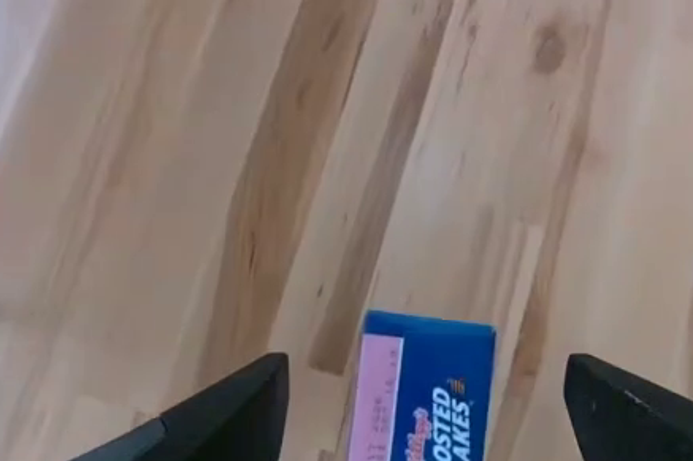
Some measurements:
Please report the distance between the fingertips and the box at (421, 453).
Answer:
57 mm
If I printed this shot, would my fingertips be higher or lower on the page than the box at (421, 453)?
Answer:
higher
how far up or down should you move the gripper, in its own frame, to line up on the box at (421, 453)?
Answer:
45 mm down
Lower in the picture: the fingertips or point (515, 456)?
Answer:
point (515, 456)
